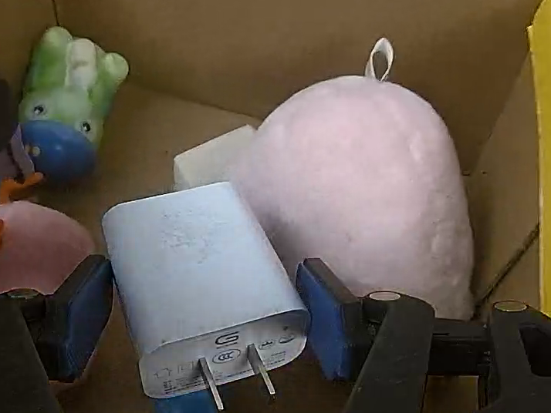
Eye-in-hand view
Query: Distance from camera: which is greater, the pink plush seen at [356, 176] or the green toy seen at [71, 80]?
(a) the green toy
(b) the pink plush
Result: (a) the green toy
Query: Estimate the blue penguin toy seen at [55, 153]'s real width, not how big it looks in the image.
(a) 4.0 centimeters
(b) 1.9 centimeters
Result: (a) 4.0 centimeters
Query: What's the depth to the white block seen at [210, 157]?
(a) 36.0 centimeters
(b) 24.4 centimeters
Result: (b) 24.4 centimeters
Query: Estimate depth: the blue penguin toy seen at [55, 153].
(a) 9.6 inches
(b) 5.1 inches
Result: (a) 9.6 inches
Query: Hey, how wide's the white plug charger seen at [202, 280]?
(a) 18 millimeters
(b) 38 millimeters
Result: (b) 38 millimeters
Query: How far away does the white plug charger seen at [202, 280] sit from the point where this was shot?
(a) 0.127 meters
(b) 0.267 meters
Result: (a) 0.127 meters
